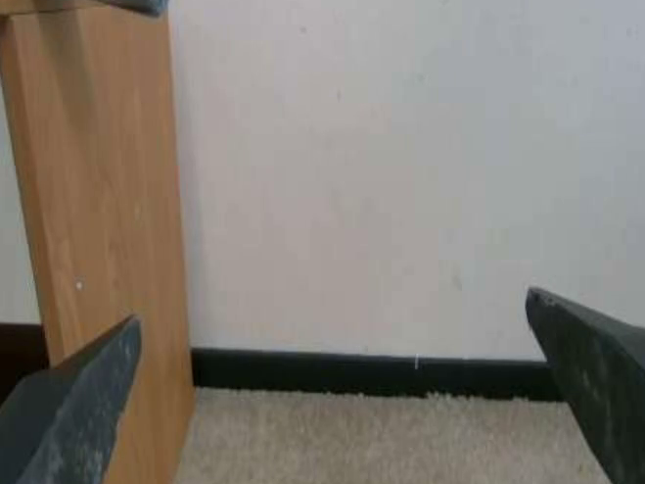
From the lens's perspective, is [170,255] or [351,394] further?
[351,394]

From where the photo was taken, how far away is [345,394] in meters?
0.772

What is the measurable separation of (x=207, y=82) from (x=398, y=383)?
0.459m

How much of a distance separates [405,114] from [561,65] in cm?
21.5

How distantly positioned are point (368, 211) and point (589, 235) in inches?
13.47

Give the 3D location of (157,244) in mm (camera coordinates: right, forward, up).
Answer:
(-192, 543, -2)

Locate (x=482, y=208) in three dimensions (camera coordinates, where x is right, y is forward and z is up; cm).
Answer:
(23.6, 72.4, 3.7)

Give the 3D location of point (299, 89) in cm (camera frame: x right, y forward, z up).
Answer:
(-3.3, 66.0, 15.6)

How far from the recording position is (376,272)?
0.745 m

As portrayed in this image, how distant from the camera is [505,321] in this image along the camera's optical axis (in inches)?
30.79

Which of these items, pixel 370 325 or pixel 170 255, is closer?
pixel 170 255

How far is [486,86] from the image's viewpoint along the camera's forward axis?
0.675m

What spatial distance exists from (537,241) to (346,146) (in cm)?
31.6

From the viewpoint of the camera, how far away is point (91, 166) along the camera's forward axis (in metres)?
0.379

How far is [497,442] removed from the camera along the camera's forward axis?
27.86 inches

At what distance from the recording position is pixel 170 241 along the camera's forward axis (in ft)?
1.954

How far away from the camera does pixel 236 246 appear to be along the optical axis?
28.27 inches

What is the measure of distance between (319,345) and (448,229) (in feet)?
0.801

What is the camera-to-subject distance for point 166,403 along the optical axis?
57.3 centimetres

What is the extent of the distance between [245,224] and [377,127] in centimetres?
21.9
